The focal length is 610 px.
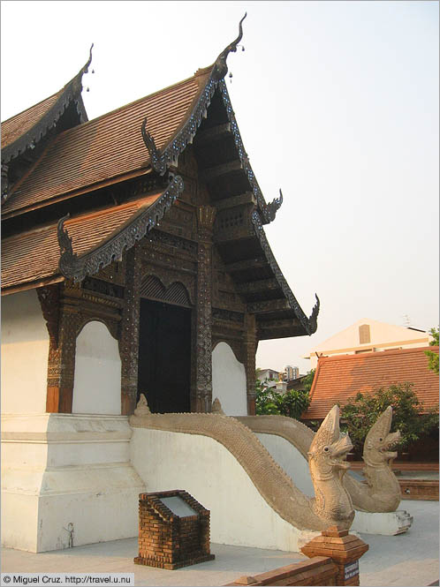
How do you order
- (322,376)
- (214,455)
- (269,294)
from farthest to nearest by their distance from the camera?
(322,376) > (269,294) > (214,455)

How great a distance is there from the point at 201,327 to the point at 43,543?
395 cm

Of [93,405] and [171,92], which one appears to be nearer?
[93,405]

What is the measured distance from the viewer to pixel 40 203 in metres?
9.08

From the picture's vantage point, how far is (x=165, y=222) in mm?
9305

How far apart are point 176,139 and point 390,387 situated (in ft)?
36.1

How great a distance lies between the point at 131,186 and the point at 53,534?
4604mm

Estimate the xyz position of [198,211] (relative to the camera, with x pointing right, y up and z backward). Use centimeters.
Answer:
(-34, 131, -976)

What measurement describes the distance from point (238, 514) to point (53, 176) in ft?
19.6

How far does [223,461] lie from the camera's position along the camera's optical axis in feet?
23.9

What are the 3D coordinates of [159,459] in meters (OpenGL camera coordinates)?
(-0.78, -2.13, -7.88)

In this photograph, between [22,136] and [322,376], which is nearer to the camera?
[22,136]

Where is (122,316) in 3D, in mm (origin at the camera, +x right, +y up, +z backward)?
(-1343, -316, -8453)

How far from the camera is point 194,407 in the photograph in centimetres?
920

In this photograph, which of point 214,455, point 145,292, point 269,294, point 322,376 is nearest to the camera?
point 214,455

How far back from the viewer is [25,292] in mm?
7996

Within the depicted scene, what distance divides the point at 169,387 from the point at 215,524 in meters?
3.32

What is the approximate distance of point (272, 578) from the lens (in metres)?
3.89

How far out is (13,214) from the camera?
30.5 ft

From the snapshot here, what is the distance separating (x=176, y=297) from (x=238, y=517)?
11.8 ft

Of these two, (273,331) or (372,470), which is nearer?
(372,470)

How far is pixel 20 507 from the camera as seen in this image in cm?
670

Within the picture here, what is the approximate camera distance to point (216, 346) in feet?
33.3
